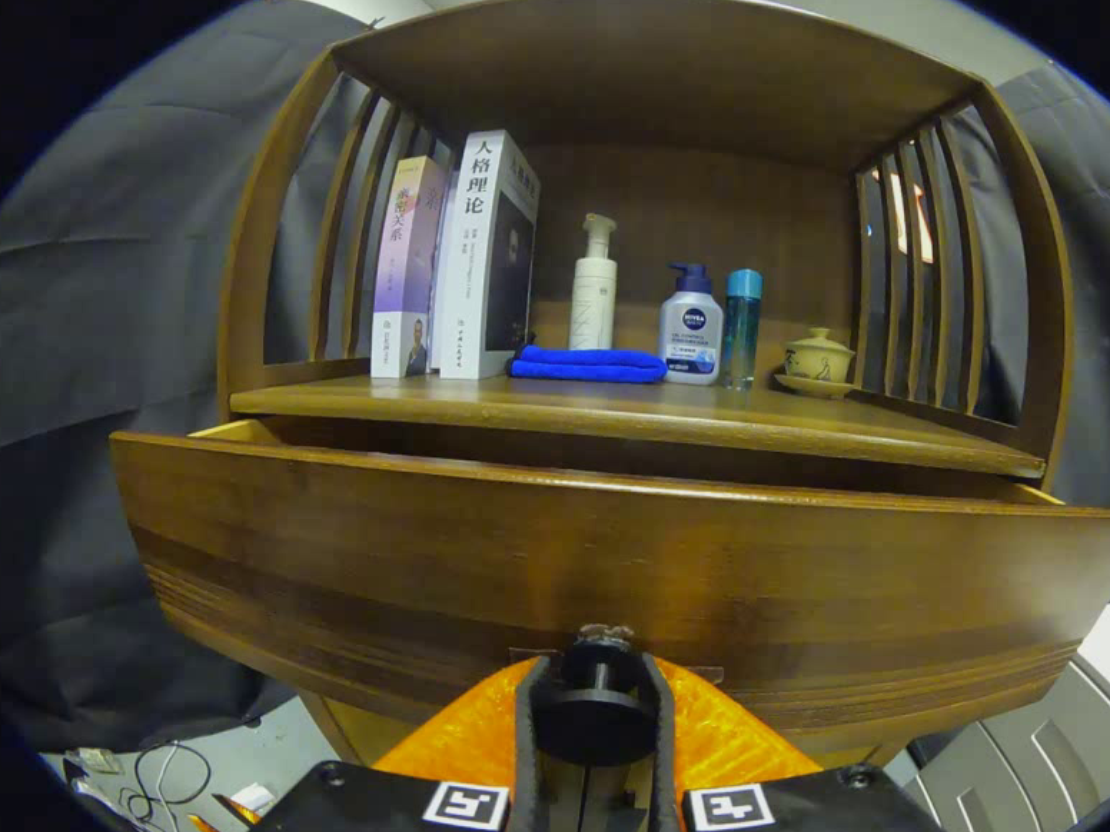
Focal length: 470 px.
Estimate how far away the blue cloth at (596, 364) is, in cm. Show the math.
Physical size ~ 13.4 cm
Edge pixels: (514, 360), (665, 369)
Size in pixels = sqrt((665 - 514)**2 + (369 - 360)**2) = 151 px
Depth = focal length * physical size / size in pixels = 470 * 13.4 / 151 = 41.7 cm
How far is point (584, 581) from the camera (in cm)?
14.2
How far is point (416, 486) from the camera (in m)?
0.14
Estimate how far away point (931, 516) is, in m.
0.12
